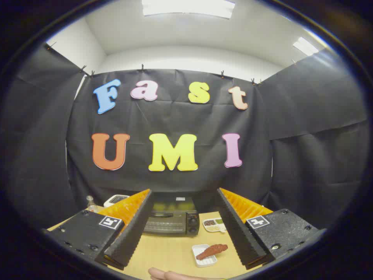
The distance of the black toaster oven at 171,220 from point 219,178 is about 53.7 centimeters.
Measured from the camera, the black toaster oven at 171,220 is 43.9 centimeters away.
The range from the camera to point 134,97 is 91.9 centimeters.
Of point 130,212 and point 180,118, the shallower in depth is point 130,212.
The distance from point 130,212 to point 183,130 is 87.2 centimeters.
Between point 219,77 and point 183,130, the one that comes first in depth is point 183,130.
